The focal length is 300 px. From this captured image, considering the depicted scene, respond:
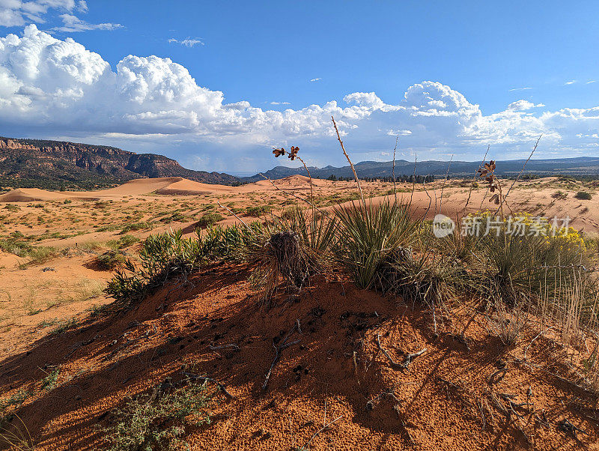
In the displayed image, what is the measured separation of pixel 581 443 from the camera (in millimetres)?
2051

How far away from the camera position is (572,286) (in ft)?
12.5

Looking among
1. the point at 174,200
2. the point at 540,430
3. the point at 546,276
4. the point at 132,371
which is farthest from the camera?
the point at 174,200

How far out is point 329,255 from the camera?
12.1 feet

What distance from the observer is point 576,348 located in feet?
9.43

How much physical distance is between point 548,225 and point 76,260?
14.5 metres

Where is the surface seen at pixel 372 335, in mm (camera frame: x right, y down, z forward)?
(707, 1062, 2883)

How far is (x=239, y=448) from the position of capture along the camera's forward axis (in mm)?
2141

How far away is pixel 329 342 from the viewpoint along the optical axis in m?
2.88

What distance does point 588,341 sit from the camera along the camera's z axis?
3.12 m

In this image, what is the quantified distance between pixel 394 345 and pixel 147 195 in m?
64.4

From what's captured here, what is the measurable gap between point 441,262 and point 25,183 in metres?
93.0

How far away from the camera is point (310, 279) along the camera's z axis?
377cm

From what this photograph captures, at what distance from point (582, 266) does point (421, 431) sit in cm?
285

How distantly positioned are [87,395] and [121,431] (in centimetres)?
90

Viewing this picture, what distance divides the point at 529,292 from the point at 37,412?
5413mm

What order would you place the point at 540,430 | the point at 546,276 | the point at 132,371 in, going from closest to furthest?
1. the point at 540,430
2. the point at 132,371
3. the point at 546,276

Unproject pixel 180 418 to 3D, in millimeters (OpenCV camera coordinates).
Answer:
(-962, 1554, 2400)

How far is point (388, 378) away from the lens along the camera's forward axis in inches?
98.5

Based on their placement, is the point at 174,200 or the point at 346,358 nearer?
the point at 346,358

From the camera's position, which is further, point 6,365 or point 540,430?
point 6,365

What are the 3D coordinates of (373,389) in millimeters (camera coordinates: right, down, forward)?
(606, 1345, 2449)
